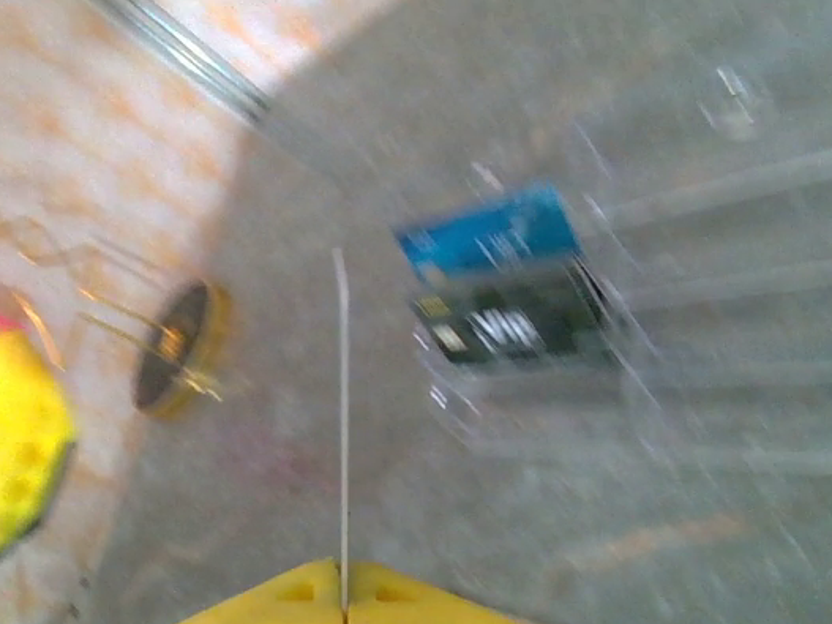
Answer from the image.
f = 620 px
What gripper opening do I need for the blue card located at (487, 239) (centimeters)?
Approximately 2.8 cm.
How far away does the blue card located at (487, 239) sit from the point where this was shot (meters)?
Estimated at 0.266 m.
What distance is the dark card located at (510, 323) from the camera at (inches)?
Roughly 10.7 in.
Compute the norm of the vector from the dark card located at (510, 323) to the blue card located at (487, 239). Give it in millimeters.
The distance is about 38 mm.
